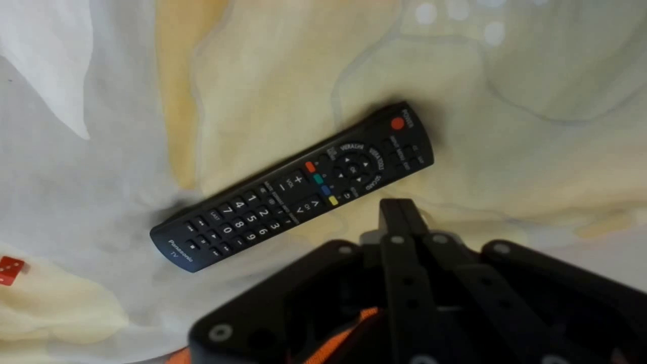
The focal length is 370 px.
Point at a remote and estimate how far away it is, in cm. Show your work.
Pixel: (293, 188)
Edges: (161, 252), (424, 128)
Size in pixels = sqrt((424 - 161)**2 + (252 - 128)**2) = 291 px
Actual size ~ 21.0 cm
Distance = focal length * actual size / size in pixels = 370 * 21.0 / 291 = 26.7 cm
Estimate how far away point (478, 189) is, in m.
0.268
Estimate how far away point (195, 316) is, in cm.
33.1
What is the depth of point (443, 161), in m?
0.255
